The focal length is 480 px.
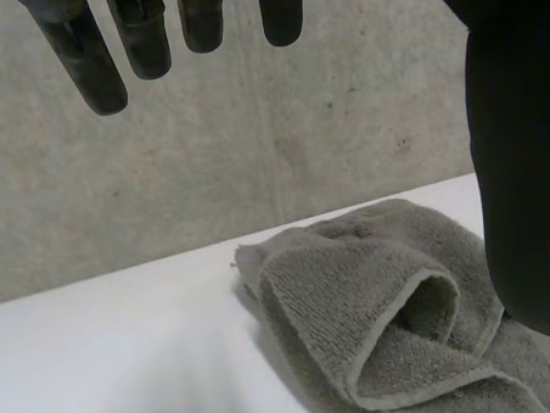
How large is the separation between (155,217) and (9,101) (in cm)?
21.3

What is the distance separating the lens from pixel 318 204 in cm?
70.8

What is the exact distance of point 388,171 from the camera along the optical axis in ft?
2.398

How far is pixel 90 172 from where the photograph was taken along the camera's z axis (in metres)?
0.608

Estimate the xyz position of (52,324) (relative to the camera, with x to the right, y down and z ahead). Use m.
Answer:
(-0.244, 0.130, 0.531)

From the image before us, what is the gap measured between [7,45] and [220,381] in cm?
44.1

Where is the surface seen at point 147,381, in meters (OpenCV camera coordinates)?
(-0.107, 0.148, 0.402)

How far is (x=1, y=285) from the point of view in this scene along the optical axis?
23.91 inches

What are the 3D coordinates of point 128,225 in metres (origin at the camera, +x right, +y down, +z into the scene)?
(-0.192, 0.026, 0.636)

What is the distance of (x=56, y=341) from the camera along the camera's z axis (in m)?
0.494

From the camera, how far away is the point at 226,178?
660 millimetres

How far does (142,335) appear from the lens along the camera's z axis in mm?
474

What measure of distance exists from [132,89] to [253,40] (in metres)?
0.166

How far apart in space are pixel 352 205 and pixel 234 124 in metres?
0.217

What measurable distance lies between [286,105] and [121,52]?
217mm

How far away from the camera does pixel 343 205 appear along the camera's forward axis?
0.720m

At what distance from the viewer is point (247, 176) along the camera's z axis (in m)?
0.668

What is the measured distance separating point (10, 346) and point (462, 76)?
70.2 cm
